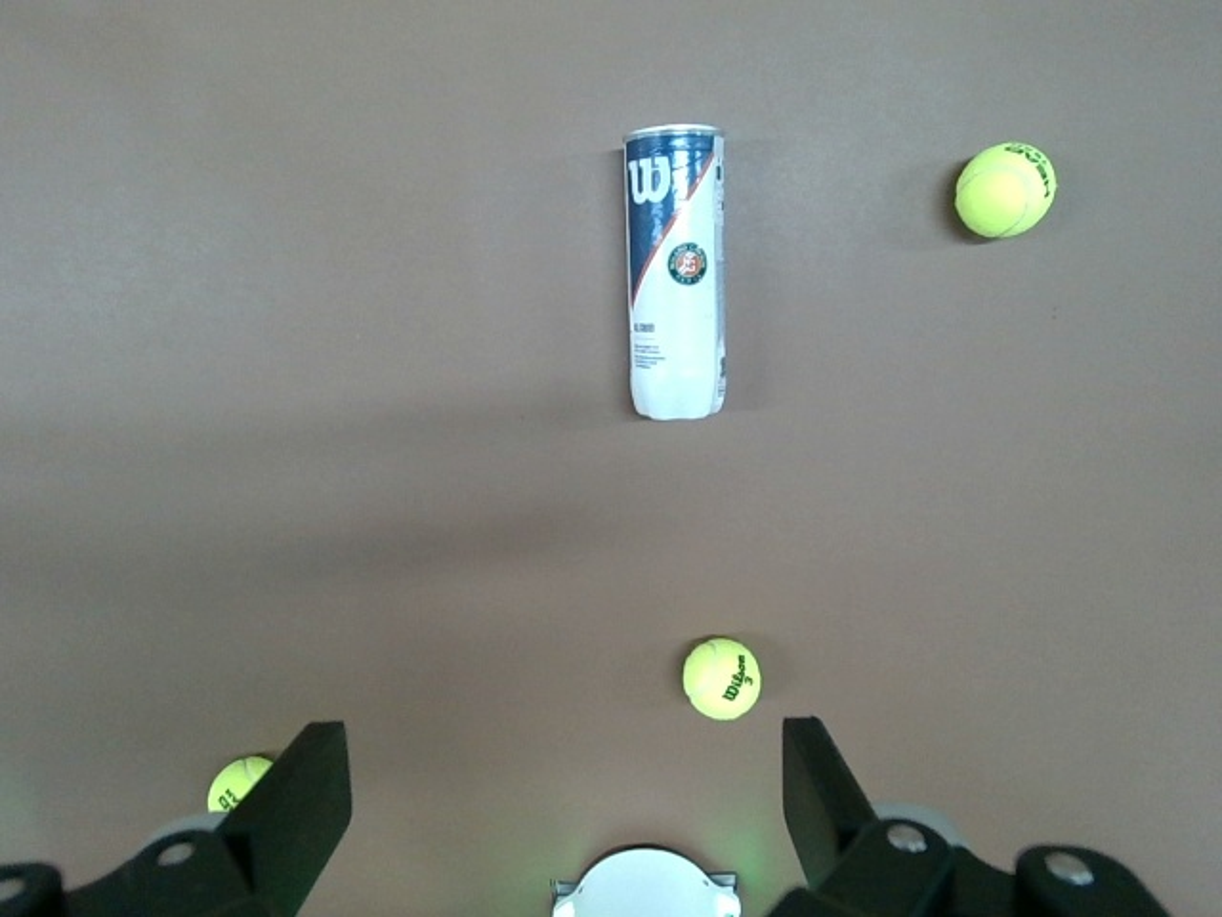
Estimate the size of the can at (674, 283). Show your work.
Physical size ≈ 20.7 cm
Edge pixels: (673, 125), (676, 417)
Apparent size = sqrt((676 - 673)^2 + (417 - 125)^2) = 292 px
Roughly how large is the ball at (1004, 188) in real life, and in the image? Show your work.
Physical size ≈ 6.5 cm
Edge pixels: (985, 150), (1025, 230)
Apparent size = sqrt((1025 - 985)^2 + (230 - 150)^2) = 89 px
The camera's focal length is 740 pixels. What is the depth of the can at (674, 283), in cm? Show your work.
Distance from the camera = focal length * physical size / apparent size = 740 * 20.7 / 292 = 52.5 cm
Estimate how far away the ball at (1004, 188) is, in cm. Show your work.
Distance from the camera = focal length * physical size / apparent size = 740 * 6.5 / 89 = 54.0 cm
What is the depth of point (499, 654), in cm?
69.0
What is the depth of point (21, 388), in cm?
64.2
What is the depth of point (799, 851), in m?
0.138
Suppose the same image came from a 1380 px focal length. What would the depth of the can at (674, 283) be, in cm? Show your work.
Distance from the camera = focal length * physical size / apparent size = 1380 * 20.7 / 292 = 97.8 cm
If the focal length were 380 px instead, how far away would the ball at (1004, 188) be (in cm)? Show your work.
Distance from the camera = focal length * physical size / apparent size = 380 * 6.5 / 89 = 27.8 cm
